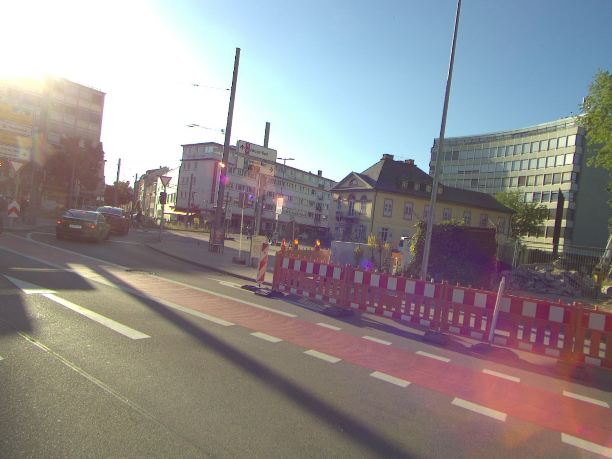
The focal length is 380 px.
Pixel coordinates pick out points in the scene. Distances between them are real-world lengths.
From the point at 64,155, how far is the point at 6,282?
55634mm

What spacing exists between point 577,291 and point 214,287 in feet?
50.2

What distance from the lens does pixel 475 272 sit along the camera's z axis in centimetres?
1253

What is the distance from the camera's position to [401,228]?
188 feet

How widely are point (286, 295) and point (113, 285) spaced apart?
4.10 meters

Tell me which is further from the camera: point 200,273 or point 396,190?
point 396,190

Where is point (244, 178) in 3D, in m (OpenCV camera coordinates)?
(-12.77, -10.15, 78.34)

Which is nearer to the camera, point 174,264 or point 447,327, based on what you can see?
point 447,327

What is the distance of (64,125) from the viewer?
58.8 meters

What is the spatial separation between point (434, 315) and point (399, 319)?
6.53 ft

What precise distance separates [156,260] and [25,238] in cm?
589

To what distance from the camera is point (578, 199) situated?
6749 centimetres

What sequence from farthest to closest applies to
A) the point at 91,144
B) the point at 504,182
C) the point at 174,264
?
the point at 504,182 > the point at 91,144 > the point at 174,264

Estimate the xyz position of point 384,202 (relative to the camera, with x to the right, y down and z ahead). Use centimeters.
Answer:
(1179, -379, 5629)

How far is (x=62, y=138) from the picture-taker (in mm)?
58792

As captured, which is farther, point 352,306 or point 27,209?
point 27,209

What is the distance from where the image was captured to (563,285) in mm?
16190

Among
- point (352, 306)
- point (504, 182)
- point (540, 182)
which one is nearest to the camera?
point (352, 306)

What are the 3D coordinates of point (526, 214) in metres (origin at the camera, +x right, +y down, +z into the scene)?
(37.30, -2.35, 63.83)

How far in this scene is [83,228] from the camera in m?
16.6

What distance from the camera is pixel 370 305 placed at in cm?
993

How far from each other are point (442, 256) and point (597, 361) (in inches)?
283

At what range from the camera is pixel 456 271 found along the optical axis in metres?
12.8
